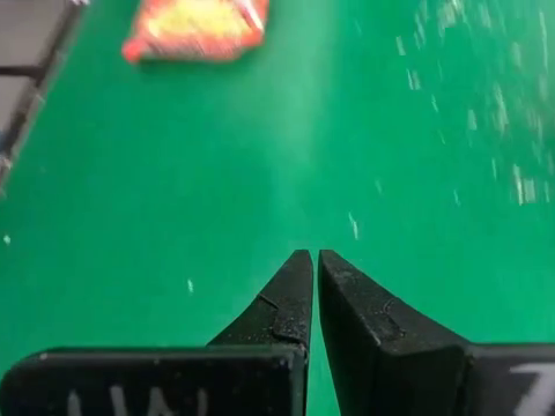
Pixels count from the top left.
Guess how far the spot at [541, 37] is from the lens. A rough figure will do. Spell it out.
thirty-four centimetres
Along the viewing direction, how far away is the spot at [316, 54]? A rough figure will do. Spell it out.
thirty-six centimetres
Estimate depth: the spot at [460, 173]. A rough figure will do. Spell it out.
twenty-eight centimetres
